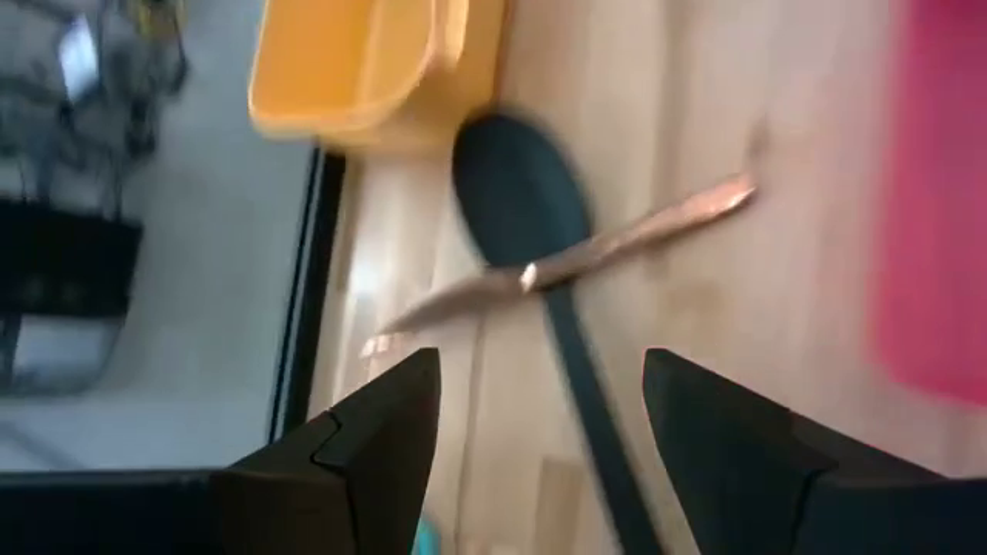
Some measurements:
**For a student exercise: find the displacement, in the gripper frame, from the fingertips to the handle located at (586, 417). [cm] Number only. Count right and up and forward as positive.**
[+2.9, -7.8, +9.4]

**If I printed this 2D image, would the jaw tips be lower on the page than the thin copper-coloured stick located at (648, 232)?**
yes

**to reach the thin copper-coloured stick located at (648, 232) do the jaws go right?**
yes

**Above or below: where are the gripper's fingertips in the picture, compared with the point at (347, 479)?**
above

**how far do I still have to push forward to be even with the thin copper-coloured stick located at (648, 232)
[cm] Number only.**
14.0

